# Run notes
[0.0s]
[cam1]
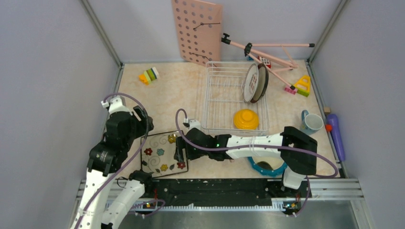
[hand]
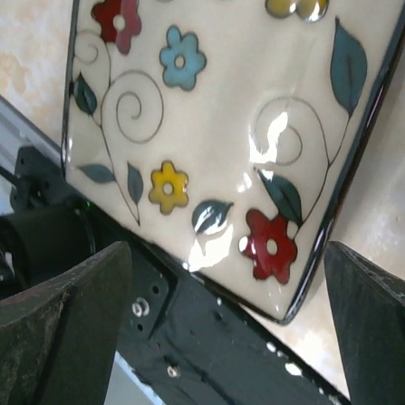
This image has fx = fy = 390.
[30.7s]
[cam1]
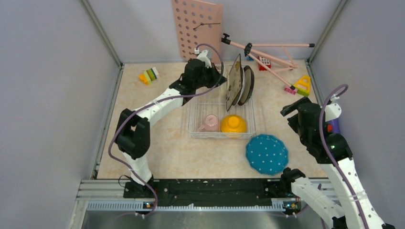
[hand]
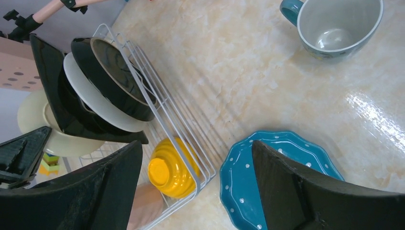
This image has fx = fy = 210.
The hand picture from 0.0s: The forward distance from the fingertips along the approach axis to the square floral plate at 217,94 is 112 millimeters.
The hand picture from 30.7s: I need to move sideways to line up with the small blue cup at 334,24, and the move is 209 millimeters right.
